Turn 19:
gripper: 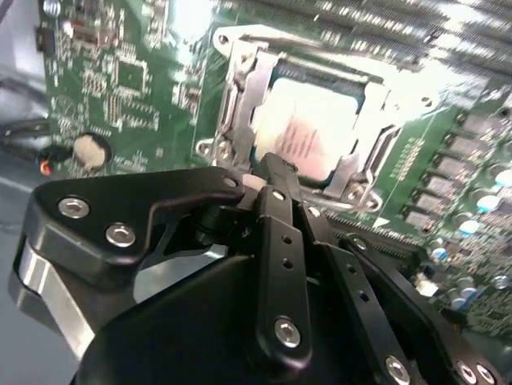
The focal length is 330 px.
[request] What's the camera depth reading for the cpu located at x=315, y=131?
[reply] 153 millimetres
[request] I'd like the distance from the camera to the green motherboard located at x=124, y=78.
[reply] 169 millimetres
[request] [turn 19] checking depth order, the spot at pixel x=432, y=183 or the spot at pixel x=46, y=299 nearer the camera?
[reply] the spot at pixel x=46, y=299
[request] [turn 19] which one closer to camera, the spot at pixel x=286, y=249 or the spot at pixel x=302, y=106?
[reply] the spot at pixel x=286, y=249
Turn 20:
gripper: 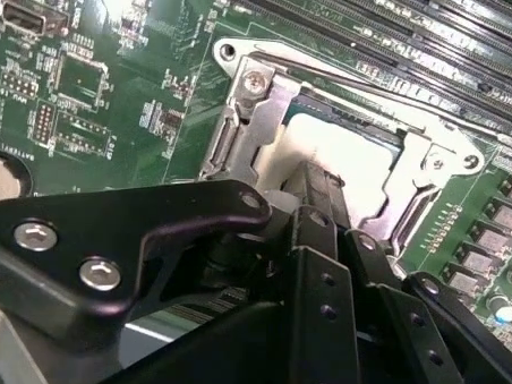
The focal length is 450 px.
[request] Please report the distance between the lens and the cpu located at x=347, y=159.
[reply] 157 millimetres
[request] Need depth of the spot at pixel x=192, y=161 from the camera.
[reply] 173 millimetres
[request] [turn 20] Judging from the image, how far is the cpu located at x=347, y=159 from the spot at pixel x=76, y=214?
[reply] 101 millimetres
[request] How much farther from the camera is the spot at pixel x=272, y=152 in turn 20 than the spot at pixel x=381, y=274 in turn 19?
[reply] 54 millimetres
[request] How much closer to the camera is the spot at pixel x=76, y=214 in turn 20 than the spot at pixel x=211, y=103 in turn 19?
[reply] 85 millimetres
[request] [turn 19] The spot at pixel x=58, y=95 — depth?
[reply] 182 millimetres
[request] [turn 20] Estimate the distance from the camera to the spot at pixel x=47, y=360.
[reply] 66 millimetres
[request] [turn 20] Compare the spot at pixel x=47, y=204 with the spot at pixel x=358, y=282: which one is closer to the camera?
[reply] the spot at pixel x=47, y=204
